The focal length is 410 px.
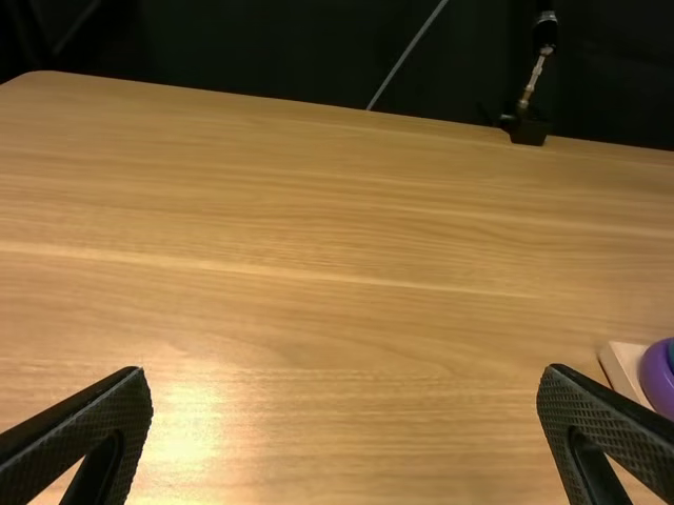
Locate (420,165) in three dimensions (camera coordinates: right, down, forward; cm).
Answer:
(9.3, -9.9, 48.0)

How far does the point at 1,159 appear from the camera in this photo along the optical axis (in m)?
0.382

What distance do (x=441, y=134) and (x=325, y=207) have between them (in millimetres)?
258

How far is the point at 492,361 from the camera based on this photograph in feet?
0.899

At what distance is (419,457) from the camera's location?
218mm

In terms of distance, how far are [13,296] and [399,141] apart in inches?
16.54

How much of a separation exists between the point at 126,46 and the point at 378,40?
0.350 m

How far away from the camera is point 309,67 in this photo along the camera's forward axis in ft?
1.921

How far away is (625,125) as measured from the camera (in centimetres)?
70.9

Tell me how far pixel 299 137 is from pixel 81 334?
328 millimetres

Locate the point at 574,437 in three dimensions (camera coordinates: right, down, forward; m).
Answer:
(0.040, 0.032, 0.069)

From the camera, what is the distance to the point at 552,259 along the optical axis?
0.371 m

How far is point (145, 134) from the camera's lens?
45.3cm

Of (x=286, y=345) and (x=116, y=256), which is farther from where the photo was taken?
(x=116, y=256)

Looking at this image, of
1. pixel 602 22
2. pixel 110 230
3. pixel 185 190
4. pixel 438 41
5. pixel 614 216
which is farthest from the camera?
pixel 602 22

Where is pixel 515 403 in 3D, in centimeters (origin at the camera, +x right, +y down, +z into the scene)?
(10.7, 9.4, 25.1)

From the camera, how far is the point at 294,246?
339 millimetres

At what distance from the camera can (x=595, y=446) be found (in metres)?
0.065

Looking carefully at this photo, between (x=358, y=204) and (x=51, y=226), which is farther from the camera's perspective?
(x=358, y=204)

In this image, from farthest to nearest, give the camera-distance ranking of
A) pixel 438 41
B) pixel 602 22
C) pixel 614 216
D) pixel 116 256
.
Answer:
pixel 602 22 > pixel 438 41 > pixel 614 216 > pixel 116 256

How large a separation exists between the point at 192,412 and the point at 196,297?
0.086 meters

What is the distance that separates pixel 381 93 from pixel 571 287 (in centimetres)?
39.7

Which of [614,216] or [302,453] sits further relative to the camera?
[614,216]
